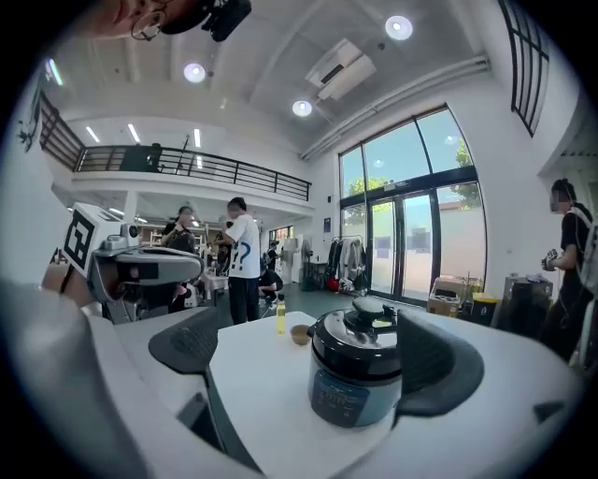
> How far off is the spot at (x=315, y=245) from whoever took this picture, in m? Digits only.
6.08
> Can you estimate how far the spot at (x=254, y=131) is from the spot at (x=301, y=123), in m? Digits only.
2.10
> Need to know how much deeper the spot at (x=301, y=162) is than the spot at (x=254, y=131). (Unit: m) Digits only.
1.64
